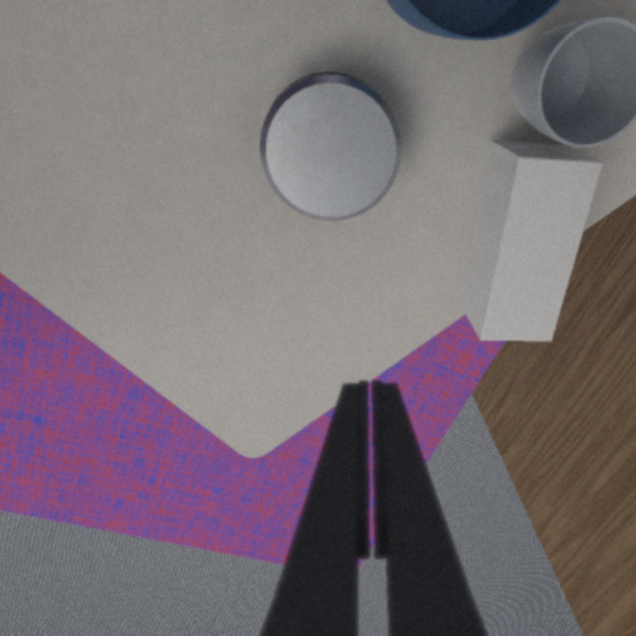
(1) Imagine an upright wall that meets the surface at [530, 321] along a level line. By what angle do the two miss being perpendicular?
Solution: 0 degrees.
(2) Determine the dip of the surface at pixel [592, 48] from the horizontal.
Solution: 78 degrees.
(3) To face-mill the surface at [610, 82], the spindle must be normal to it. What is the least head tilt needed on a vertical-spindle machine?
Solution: 83 degrees.
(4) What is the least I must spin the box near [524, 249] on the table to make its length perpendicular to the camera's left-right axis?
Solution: 4 degrees.
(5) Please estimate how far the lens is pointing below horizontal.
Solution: 61 degrees.
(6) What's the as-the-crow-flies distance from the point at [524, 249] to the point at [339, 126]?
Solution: 137mm.
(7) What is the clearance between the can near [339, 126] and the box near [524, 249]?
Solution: 65mm.
